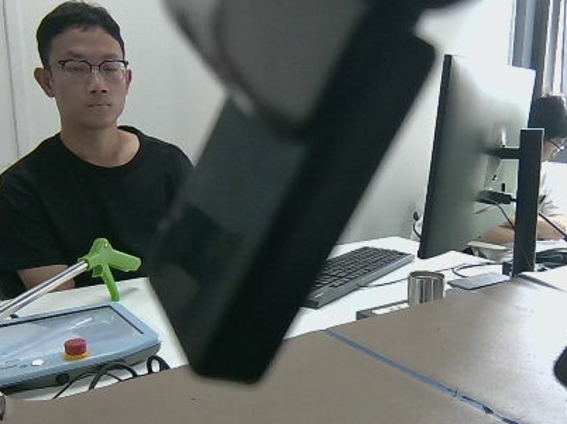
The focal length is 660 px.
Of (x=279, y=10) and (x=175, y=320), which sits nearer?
(x=279, y=10)

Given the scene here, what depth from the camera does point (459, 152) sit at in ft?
3.395

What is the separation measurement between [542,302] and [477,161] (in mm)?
295

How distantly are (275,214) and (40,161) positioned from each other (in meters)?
1.448

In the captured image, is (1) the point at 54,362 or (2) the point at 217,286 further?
(1) the point at 54,362

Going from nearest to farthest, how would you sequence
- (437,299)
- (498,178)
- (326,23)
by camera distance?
(326,23) < (437,299) < (498,178)

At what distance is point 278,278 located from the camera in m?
0.127

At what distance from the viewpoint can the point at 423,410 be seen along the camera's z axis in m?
0.602

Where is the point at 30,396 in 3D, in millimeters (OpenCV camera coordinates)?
(-325, 239, 863)

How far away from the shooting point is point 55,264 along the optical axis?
1424mm

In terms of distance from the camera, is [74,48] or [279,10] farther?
[74,48]

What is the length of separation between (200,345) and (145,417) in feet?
1.662

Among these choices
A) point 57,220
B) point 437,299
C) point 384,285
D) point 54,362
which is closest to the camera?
point 54,362

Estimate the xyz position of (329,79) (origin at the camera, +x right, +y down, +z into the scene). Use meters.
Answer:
(0.008, -0.023, 0.114)

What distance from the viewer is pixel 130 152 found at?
154.9 cm

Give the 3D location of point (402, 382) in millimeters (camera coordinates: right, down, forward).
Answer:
(123, 177, 663)

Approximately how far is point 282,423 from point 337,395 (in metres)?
0.079

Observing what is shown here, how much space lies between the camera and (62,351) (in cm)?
94.5

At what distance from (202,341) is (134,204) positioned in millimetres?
1417

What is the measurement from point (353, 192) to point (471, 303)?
2.803ft

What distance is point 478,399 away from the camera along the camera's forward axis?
2.042ft

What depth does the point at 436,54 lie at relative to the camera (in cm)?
11.7

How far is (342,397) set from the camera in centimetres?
63.3
